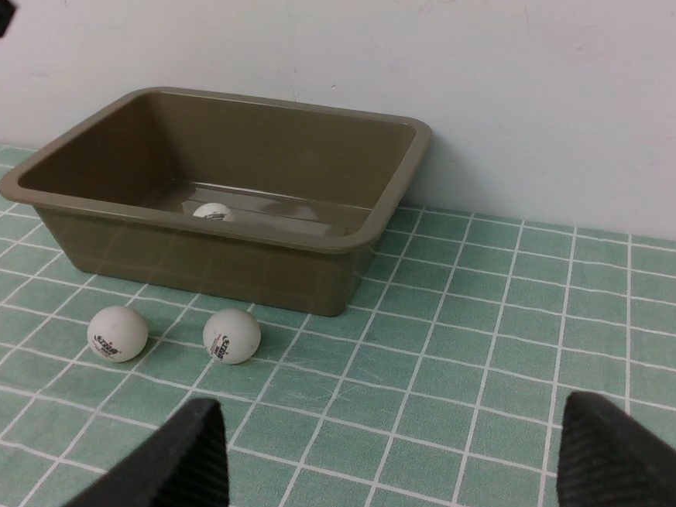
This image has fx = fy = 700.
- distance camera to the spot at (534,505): 39.4 cm
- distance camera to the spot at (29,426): 47.8 cm
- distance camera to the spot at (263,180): 71.6 cm
